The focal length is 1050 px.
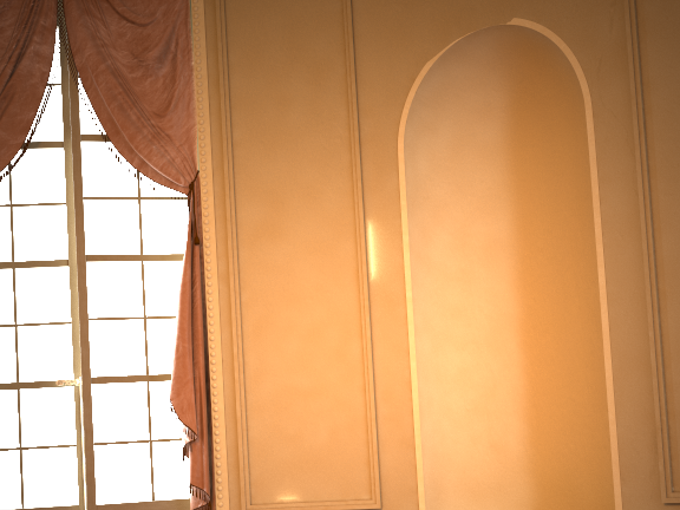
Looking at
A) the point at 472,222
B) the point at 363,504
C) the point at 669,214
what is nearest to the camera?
the point at 669,214

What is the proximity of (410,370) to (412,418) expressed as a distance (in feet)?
0.75

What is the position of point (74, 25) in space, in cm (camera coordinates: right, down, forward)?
(-133, -114, 547)

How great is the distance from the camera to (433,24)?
506 centimetres

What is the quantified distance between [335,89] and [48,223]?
1.64 metres

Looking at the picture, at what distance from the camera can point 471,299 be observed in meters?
5.15

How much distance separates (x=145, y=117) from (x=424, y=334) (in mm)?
1800

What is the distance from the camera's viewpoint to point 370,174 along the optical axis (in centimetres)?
510

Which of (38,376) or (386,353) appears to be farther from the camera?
(38,376)

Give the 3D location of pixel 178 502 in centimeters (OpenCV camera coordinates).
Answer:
(-82, 125, 522)

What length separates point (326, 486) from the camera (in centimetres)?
494

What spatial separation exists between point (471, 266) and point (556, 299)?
1.47 feet

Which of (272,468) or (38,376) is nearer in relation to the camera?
(272,468)

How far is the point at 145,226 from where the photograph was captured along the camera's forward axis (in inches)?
215

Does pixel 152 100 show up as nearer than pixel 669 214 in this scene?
No

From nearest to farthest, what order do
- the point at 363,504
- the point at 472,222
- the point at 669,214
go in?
the point at 669,214 < the point at 363,504 < the point at 472,222

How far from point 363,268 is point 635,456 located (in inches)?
61.2

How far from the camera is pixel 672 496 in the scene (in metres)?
4.10

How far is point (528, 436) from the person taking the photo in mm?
5014

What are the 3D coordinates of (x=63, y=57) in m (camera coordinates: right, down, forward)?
(-1.44, -1.02, 5.63)

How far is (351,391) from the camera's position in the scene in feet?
16.3

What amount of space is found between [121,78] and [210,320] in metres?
1.32

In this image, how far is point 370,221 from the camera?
5062 millimetres
